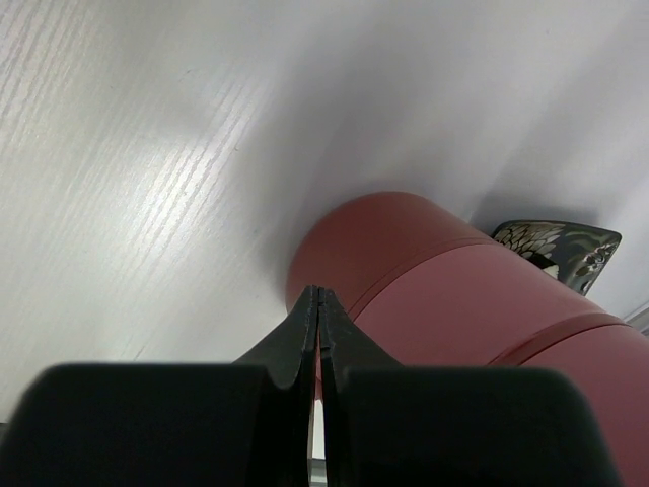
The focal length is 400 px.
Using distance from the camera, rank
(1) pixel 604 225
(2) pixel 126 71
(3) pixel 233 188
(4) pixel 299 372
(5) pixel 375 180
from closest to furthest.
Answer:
(4) pixel 299 372 → (2) pixel 126 71 → (3) pixel 233 188 → (5) pixel 375 180 → (1) pixel 604 225

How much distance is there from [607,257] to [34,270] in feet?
1.62

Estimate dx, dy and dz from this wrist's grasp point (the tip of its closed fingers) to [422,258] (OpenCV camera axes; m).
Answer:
(0.053, -0.013, 0.060)

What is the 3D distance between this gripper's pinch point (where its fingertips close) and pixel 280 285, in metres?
0.15

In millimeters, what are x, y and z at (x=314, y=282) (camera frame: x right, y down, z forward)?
(-7, 22, 250)

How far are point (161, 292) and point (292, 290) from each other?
87 mm

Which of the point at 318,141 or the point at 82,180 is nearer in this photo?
the point at 82,180

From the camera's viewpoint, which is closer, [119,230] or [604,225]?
[119,230]

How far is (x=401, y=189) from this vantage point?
0.29 m

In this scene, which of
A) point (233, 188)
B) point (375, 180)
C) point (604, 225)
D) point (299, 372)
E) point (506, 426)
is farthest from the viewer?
point (604, 225)

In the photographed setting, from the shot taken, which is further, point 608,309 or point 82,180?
point 608,309

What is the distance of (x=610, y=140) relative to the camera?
0.36 m

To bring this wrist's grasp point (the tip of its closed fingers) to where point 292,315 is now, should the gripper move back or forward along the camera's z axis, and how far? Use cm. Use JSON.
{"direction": "back", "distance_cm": 3.6}

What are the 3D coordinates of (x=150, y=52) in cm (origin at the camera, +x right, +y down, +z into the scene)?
(-8.7, -9.7, 19.4)

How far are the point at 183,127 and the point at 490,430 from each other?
222mm

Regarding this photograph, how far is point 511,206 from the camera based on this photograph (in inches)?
13.84

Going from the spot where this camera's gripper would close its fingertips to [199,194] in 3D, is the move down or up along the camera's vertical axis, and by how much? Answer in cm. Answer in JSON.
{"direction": "up", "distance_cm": 5.1}

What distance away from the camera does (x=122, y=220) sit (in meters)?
0.23

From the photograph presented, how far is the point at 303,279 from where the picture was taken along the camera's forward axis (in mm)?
264

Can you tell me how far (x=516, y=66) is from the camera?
0.28 meters

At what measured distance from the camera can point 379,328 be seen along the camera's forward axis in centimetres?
19.4

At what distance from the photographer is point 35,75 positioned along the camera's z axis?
18.1 cm

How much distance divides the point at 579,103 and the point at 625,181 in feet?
0.44

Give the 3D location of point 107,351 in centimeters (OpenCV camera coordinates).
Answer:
(-14.7, 7.0, 26.5)

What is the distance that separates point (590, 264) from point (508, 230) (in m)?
0.15

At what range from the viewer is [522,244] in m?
0.37

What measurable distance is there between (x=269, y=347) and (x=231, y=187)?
0.17m
